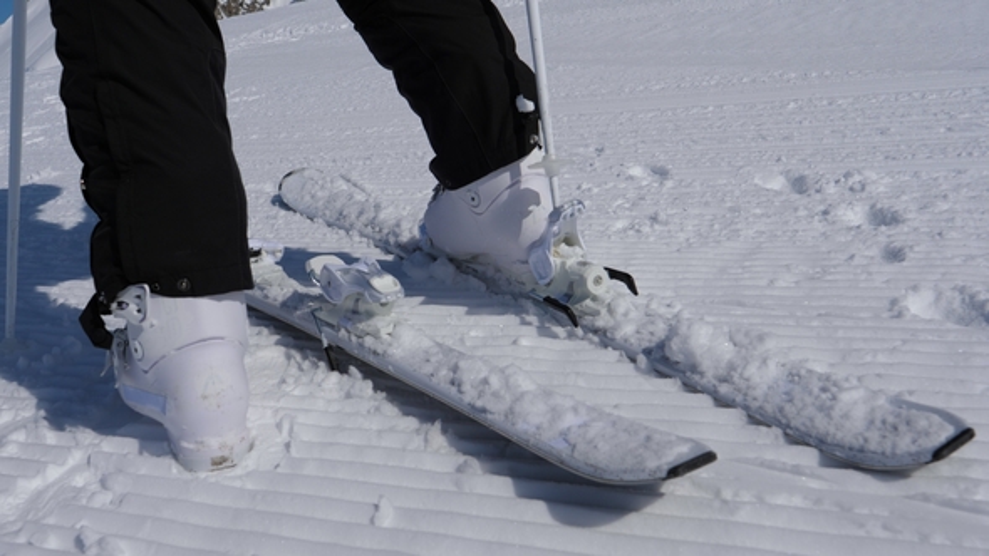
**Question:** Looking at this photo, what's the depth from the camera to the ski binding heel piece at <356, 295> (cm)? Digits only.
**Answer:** 196.6

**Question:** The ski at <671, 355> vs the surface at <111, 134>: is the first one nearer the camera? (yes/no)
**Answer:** No

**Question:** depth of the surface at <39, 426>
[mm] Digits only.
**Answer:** 1817

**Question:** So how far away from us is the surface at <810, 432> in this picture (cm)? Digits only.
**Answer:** 163.7

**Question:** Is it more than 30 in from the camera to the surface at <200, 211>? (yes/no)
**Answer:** Yes

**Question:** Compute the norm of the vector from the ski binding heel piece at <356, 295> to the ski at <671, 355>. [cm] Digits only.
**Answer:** 57.6

